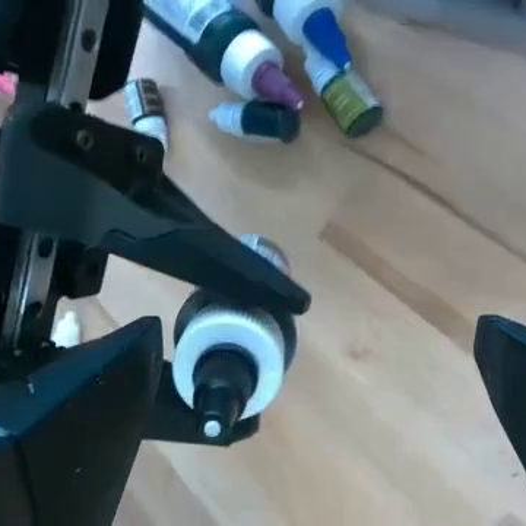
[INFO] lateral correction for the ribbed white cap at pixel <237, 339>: 2.2 centimeters left
